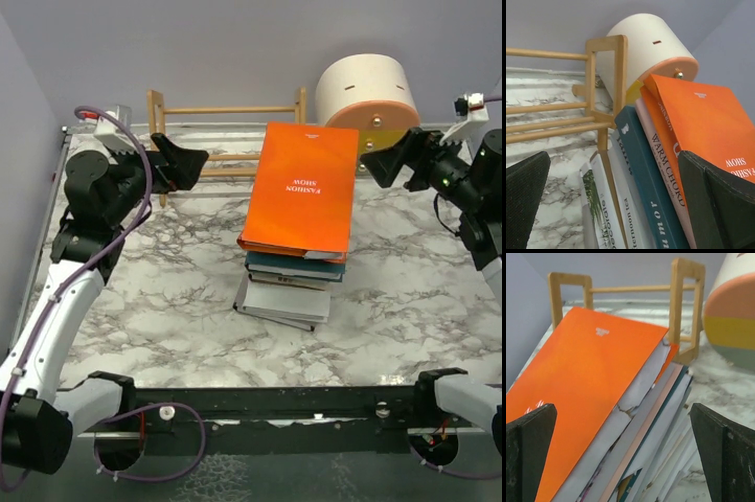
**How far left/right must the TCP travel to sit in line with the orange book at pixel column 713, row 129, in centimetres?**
13.0 cm to the right.

